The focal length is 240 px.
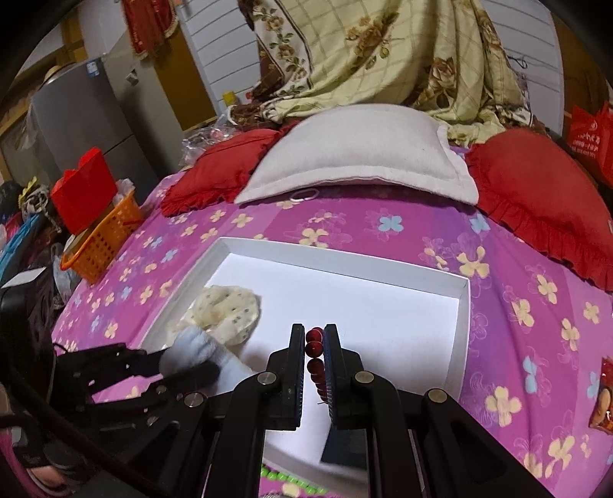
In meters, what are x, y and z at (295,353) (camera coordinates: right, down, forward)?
(-0.005, 0.033, 0.091)

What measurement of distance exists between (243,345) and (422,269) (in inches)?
8.07

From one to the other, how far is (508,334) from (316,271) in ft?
0.767

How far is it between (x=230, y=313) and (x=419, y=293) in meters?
0.206

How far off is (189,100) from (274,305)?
1420mm

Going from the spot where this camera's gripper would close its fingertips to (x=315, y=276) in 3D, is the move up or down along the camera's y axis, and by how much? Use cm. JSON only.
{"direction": "up", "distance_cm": 3.2}

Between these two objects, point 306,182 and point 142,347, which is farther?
point 306,182

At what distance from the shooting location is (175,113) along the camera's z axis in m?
1.056

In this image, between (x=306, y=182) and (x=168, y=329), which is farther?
(x=306, y=182)

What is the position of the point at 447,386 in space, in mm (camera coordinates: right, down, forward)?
(117, 96, 158)

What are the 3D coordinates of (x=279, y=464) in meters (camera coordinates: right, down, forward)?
(-0.023, 0.147, 0.135)

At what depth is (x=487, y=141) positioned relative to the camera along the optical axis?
0.325 metres

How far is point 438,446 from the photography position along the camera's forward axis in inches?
1.74

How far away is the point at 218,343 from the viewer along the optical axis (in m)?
0.162

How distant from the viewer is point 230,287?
0.272m

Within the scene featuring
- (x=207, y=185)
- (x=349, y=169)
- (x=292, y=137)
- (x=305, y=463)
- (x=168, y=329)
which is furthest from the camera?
(x=207, y=185)

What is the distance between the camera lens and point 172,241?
457mm

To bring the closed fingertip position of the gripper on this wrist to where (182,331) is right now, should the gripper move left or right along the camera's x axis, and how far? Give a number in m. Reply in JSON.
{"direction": "left", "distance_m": 0.096}

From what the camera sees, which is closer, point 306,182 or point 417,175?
point 417,175

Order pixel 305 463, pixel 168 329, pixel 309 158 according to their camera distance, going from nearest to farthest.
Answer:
1. pixel 305 463
2. pixel 168 329
3. pixel 309 158

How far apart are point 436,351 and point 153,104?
193.8 centimetres

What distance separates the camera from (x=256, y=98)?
31.80 inches

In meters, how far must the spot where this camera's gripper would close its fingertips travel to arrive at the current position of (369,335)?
0.109

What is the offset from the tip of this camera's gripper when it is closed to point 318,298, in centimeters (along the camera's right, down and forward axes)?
(1.0, -0.8, 13.4)

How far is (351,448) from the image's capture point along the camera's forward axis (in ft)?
0.491

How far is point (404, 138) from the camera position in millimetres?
299

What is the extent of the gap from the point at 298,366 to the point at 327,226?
281mm
